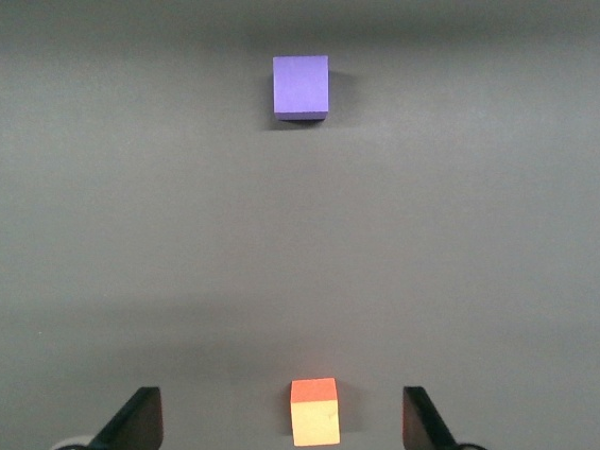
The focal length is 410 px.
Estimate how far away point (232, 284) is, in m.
0.561
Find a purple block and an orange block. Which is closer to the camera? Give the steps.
Purple block: pixel (301, 87), depth ≈ 46.3 cm
Orange block: pixel (315, 413), depth ≈ 52.6 cm
Depths: 46.3 < 52.6
Answer: purple block
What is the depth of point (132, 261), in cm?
55.7
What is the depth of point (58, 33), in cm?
50.9
